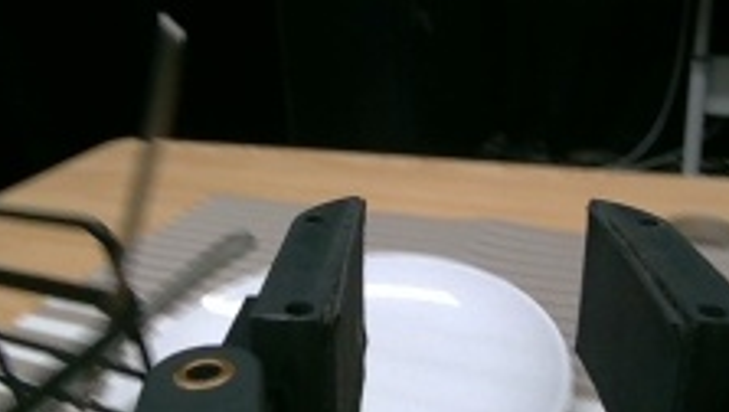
How far off is point <465, 57> from whoever took this picture?
1) 103.0cm 2) 55.7cm 3) 190.3cm

3) 190.3cm

What's the camera's distance to point <191, 322>?
1) 37.4cm 2) 18.0cm

1) 37.4cm

Answer this for the image: point <420, 240> closer to the camera than point <616, 109>?
1) Yes 2) No

1) Yes

depth check: point <717, 322> beyond point <73, 246>?
1) Yes 2) No

2) No

How far from the camera would you say point <462, 256> is?
1) 65.2cm 2) 42.5cm

2) 42.5cm

I need the actual distance from point <191, 322> to point <717, 322>, not the on-screen one.
1) 33.5cm 2) 22.0cm

1) 33.5cm

What's the distance between point <465, 57> and point <462, 256>?
1) 341.4cm 2) 155.5cm 3) 70.9cm 4) 32.3cm

2) 155.5cm

